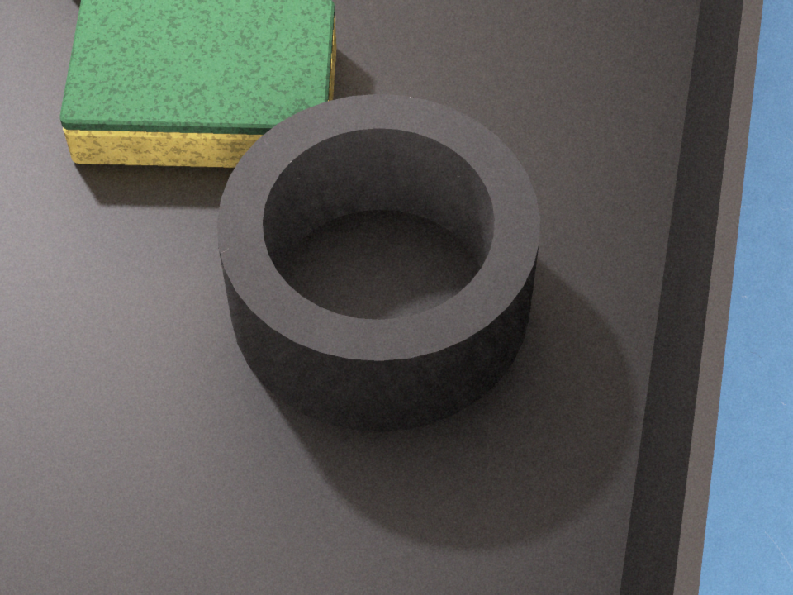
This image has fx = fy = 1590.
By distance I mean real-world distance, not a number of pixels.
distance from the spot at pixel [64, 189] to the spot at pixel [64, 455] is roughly 11.0 centimeters
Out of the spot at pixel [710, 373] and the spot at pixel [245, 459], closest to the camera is the spot at pixel [710, 373].
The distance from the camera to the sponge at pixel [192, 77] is 58.0 centimeters.
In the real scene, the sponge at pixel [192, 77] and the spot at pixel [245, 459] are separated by 14.6 centimeters, point to point.
